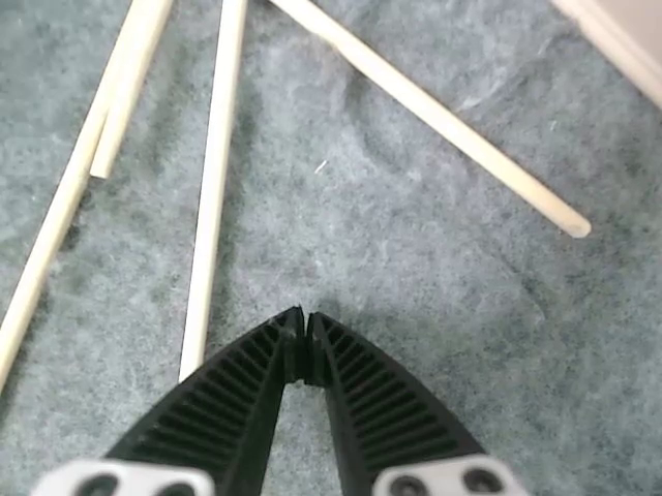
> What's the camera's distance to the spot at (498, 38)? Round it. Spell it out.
Twelve centimetres.
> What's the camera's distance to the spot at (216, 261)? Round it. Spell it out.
Thirteen centimetres.
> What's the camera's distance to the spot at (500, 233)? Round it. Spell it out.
Thirteen centimetres.
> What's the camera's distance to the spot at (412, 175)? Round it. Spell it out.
Thirteen centimetres.
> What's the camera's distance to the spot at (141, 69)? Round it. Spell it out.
Twelve centimetres.
